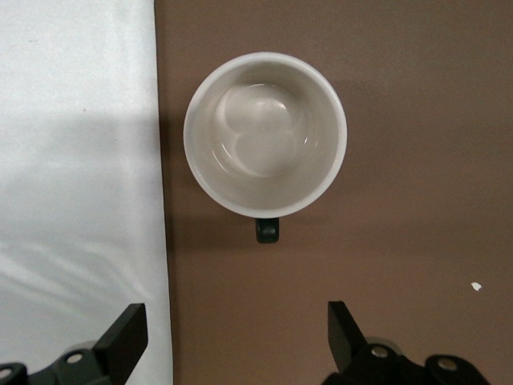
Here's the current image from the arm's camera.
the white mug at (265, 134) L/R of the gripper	Right.
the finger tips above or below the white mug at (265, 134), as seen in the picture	Below.
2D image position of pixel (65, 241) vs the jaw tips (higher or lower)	Higher.
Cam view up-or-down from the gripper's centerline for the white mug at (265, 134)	Up.
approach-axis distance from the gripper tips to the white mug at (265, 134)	4.3 inches.
